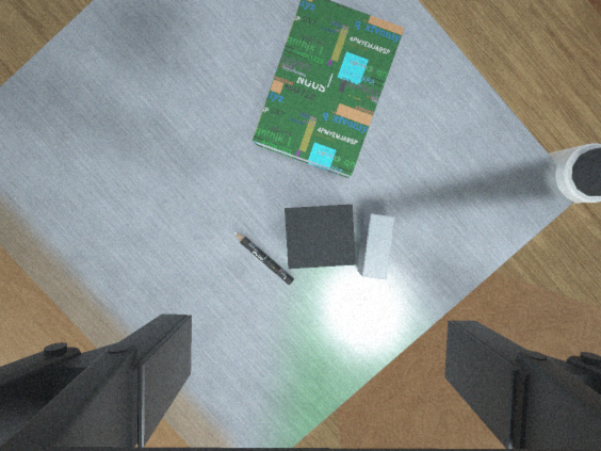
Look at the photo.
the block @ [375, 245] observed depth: 45 cm.
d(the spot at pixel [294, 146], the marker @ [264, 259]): 18 cm.
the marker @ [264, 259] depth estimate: 49 cm.
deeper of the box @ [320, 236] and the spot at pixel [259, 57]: The spot at pixel [259, 57].
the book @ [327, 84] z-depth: 45 cm.
